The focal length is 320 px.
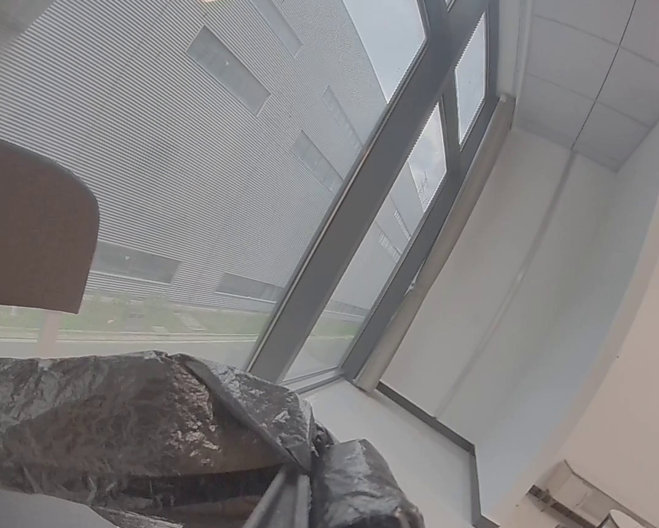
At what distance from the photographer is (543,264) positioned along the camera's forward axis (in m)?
2.63

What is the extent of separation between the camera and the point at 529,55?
83.02 inches

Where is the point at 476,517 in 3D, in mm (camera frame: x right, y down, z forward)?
(877, 1418, 1408)

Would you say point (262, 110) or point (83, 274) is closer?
point (83, 274)

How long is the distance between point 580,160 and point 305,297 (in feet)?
10.43

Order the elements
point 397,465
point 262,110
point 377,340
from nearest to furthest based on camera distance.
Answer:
point 262,110, point 397,465, point 377,340

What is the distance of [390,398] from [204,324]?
91.11 inches

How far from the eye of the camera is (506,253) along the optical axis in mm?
2739

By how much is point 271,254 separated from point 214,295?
0.910 feet

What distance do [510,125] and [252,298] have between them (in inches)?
124.01

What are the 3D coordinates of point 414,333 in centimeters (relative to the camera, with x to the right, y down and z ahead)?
(77.9, 62.4, 281.3)

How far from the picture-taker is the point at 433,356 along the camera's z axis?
9.021 feet

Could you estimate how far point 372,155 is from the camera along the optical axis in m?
1.40

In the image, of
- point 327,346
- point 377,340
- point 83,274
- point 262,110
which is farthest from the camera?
point 377,340

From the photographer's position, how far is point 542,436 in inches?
56.45

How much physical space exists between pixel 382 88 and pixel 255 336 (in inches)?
47.69

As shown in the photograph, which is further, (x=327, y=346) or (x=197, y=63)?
(x=327, y=346)

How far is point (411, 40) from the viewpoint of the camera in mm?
1320

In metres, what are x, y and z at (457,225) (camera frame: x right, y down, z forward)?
(1.134, -0.350, 2.743)

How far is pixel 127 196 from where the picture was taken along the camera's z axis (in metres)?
0.63

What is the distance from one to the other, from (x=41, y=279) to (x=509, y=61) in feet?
10.79

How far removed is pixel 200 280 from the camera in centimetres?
94.0
